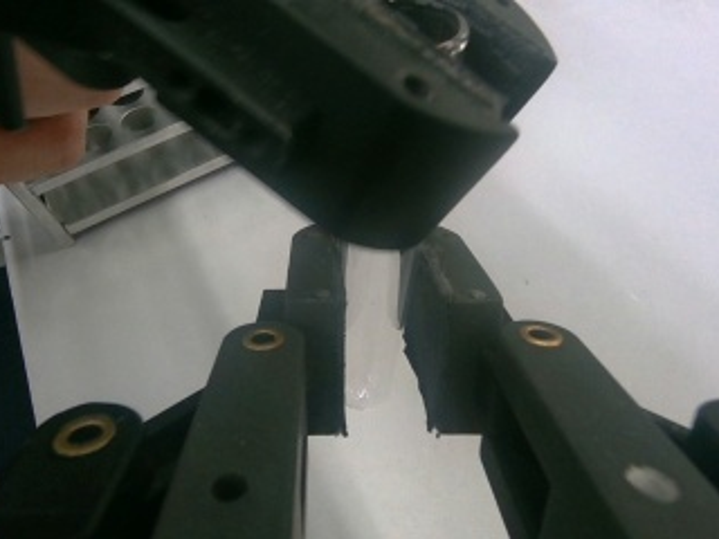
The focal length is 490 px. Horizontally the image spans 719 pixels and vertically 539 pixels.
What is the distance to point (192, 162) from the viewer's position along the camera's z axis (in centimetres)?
25.6

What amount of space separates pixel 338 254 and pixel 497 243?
0.513 feet

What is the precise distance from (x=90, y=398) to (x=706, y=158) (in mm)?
315

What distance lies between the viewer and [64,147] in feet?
0.40

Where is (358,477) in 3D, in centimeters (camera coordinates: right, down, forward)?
(-0.1, 7.6, 17.8)

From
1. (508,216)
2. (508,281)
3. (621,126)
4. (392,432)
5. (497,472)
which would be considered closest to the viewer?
(497,472)

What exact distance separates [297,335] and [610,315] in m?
0.18

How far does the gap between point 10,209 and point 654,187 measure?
341mm

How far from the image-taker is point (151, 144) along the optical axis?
0.760 ft

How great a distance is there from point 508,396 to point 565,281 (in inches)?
6.51

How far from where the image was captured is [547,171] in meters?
0.26

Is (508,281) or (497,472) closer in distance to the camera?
(497,472)

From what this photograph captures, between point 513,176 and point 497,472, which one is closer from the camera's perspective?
point 497,472

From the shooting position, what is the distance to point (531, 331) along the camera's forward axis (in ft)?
0.25

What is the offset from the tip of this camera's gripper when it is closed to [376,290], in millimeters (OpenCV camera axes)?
(0, -5, -20)

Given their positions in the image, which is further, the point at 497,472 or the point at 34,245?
the point at 34,245

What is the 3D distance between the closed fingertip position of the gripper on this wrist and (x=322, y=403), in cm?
3.6

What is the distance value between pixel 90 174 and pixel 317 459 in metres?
0.18

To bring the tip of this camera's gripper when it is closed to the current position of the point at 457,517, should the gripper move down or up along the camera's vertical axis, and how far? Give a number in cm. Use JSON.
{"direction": "down", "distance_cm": 7.7}

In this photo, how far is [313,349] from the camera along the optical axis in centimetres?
7.9

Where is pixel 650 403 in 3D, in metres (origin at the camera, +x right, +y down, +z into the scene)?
(0.110, 0.051, 0.189)

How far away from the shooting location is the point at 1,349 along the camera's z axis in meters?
0.25

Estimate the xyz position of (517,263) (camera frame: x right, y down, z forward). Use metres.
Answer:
(0.072, -0.003, 0.226)

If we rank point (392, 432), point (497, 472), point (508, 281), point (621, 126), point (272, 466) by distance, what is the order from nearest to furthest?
point (272, 466)
point (497, 472)
point (392, 432)
point (508, 281)
point (621, 126)

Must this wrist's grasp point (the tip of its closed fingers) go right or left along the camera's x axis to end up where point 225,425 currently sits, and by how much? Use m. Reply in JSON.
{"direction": "left", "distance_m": 0.019}

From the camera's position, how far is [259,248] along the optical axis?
23.8 centimetres

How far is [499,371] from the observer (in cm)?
7.4
